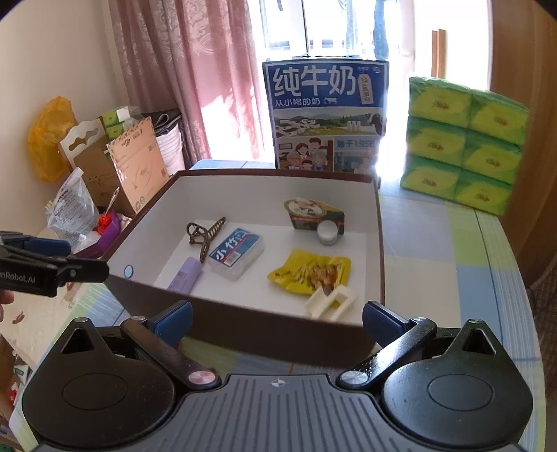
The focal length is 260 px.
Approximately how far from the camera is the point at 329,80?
1.259 feet

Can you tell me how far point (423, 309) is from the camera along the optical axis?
316mm

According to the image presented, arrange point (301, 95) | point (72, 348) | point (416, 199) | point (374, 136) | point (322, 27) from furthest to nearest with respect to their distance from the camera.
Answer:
1. point (322, 27)
2. point (416, 199)
3. point (374, 136)
4. point (301, 95)
5. point (72, 348)

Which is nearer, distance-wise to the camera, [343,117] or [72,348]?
[72,348]

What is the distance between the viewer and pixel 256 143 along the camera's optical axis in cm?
154.1

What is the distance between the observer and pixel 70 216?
88.5 centimetres

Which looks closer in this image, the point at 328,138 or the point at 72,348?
the point at 72,348

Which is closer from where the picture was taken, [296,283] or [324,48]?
[296,283]

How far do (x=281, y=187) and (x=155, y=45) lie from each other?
1.608m

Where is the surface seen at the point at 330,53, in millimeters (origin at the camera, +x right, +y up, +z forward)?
(322, 1156, 1286)

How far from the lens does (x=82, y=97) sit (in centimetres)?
120.9

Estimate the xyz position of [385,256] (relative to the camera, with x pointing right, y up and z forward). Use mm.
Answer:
(174, -27, 396)

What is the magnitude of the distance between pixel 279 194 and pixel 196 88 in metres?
1.314

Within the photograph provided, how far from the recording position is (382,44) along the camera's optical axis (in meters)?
1.304

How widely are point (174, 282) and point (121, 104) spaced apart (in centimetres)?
193.1

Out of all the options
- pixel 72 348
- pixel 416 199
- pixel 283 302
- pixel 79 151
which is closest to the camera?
pixel 72 348

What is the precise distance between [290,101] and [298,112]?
26 millimetres

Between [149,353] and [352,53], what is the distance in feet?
6.157

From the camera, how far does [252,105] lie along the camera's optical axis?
4.519 feet

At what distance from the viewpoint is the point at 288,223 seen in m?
0.462

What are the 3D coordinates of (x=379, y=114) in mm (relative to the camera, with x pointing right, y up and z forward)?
(189, 234, 416)

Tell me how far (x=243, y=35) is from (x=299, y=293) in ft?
4.495

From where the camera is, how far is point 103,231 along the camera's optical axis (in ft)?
3.015
